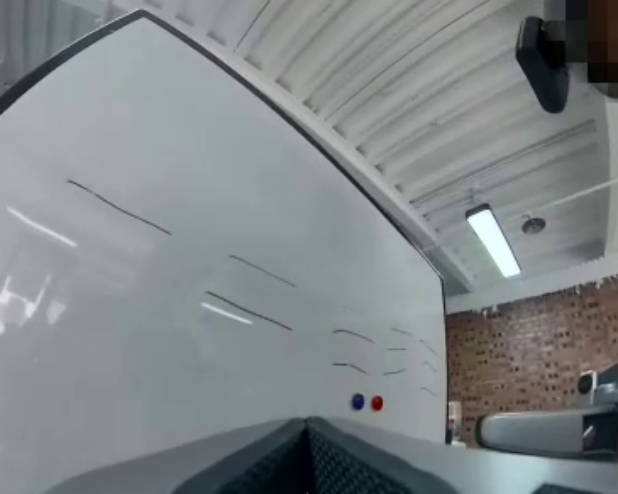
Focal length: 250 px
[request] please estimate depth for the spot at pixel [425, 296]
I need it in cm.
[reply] About 85.6cm
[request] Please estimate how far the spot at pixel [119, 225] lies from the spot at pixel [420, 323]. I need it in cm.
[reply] About 81.2cm
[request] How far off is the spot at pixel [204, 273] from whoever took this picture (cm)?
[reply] About 31.2cm
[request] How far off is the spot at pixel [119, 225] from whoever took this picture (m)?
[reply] About 0.254m
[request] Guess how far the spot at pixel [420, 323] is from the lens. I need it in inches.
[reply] About 29.8in
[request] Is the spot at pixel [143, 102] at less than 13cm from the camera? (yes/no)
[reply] No
